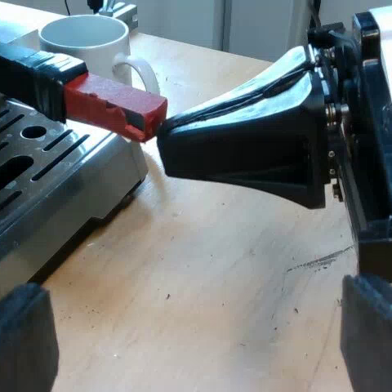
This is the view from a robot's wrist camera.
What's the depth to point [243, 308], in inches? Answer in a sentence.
Measured from the camera, point [243, 308] is 13.0 inches away.

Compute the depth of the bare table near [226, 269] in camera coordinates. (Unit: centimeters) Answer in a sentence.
From the lens, the bare table near [226, 269] is about 35.6 centimeters away.

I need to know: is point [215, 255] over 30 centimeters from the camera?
Yes.

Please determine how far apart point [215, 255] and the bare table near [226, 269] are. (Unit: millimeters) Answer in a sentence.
Going straight from point [215, 255] to the bare table near [226, 269] covers 16 millimeters.

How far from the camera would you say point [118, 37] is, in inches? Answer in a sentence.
Measured from the camera, point [118, 37] is 18.5 inches away.

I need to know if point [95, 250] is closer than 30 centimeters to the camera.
No.

